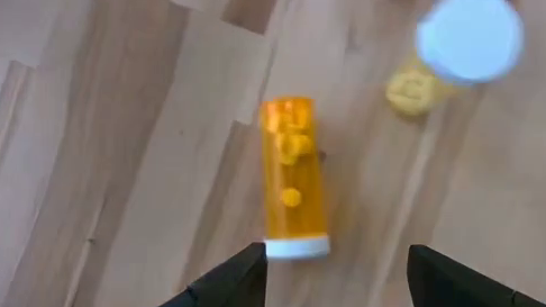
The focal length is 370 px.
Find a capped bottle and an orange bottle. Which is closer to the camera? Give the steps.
Capped bottle: pixel (469, 35), depth ≈ 9.9 cm
Orange bottle: pixel (290, 178), depth ≈ 14.0 cm
Depths: 9.9 < 14.0
Answer: capped bottle
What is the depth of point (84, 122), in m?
0.152
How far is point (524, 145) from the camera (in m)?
0.162
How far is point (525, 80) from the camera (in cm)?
16.2
